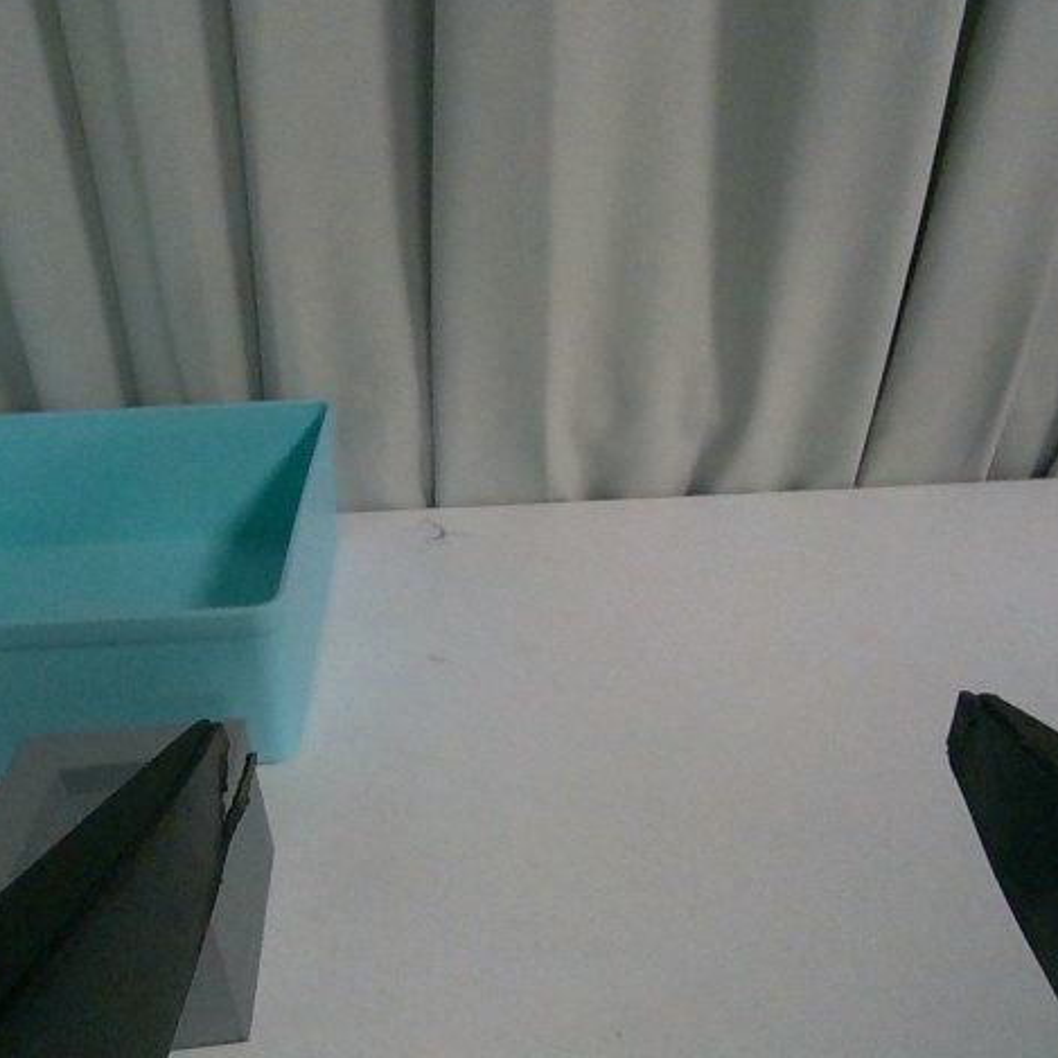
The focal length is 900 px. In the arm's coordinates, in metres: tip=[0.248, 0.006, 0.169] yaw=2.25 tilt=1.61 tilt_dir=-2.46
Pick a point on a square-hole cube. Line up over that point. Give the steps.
Square-hole cube: at (93, 765)
Spot straight below the gripper: below the picture
Gap right in the picture ≈ -0.166 m
Gap up in the picture ≈ 0.189 m
Picture right, in the arm's axes = (cos(yaw), sin(yaw)) = (cos(2.25), sin(2.25)) = (-0.628, 0.778)
Picture up, in the arm's axes = (-sin(yaw), cos(yaw)) = (-0.778, -0.628)
Move = gap right × picture right + gap up × picture up = -0.166 × (-0.628, 0.778) + 0.189 × (-0.778, -0.628) = (-0.043, -0.248) m
Target = tip + move = (0.248, 0.006) + (-0.043, -0.248) = (0.205, -0.242) m
Length of the move = √((-0.043)² + (-0.248)²) = 0.252 m
Lined up already (within 0.02 m)? 0.252 ≥ 0.02, so no
